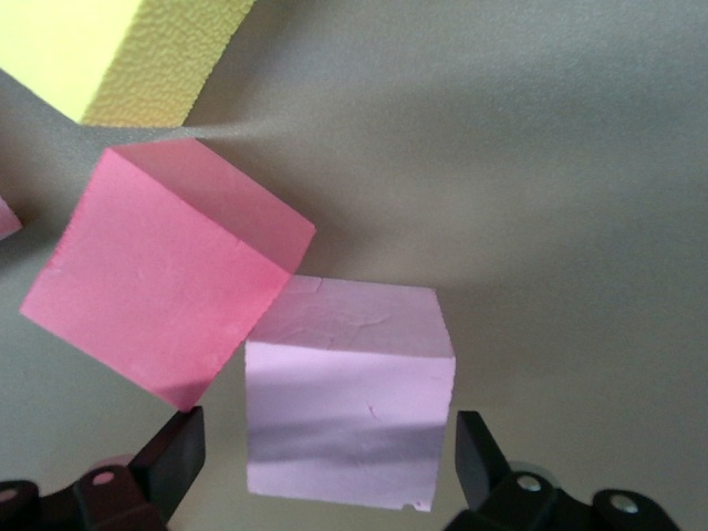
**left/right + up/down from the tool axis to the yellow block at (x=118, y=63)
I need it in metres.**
0.050 m to the left, 0.119 m up

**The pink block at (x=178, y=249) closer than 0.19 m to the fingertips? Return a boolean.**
True

